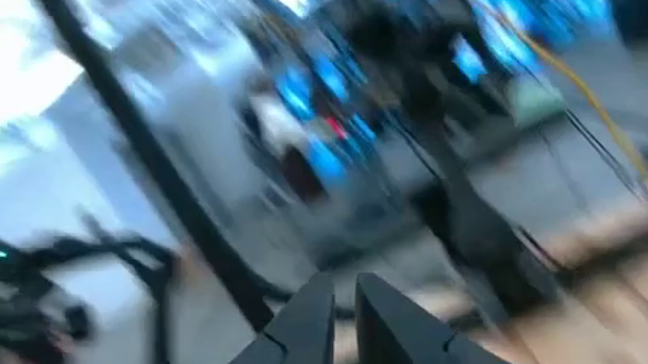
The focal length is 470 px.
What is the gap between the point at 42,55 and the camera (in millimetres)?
4149

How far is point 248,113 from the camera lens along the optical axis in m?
4.181

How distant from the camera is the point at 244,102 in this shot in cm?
418.6

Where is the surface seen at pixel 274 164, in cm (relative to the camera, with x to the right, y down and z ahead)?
(-43.0, -14.4, 401.1)

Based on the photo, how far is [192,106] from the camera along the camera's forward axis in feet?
14.049

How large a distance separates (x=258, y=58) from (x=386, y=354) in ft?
13.774

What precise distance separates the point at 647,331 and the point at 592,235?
22.3 centimetres

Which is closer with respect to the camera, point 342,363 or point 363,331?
point 363,331

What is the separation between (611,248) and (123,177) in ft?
14.581

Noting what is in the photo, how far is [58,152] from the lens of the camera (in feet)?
14.214

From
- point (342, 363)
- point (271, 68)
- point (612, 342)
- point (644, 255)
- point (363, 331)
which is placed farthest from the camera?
point (271, 68)

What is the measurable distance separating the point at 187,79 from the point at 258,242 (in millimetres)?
1629

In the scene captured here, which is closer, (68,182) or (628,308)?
(628,308)

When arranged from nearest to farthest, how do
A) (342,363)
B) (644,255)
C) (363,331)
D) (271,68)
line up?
(363,331) < (644,255) < (342,363) < (271,68)

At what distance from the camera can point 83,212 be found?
171.62 inches

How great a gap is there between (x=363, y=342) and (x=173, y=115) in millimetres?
4490

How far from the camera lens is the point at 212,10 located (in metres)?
4.101

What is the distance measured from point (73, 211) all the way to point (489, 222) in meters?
4.516

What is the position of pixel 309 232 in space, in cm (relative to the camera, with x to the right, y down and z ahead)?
(-12.7, 42.8, 388.4)

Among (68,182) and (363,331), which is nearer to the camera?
(363,331)

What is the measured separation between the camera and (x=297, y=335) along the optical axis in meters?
0.071

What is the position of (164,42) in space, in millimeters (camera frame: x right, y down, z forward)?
(-1434, -1242, 4189)

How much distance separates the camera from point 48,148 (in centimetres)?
430.1
